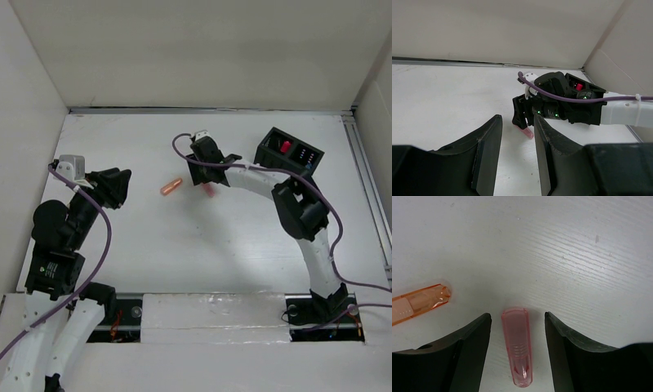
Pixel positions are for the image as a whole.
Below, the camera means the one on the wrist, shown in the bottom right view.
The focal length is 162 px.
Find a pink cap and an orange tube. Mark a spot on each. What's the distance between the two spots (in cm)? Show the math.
Pink cap: pixel (516, 347), depth: about 17.0 cm
Orange tube: pixel (418, 303), depth: about 15.6 cm
Gap across the image: about 10.6 cm
Depth gap = 17.0 - 15.6 = 1.4 cm
Total distance = sqrt(gap across the image^2 + depth gap^2) = sqrt(10.6^2 + 1.4^2) = 10.7 cm
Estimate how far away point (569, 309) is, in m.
0.167
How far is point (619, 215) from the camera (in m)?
0.155
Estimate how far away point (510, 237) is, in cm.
15.7
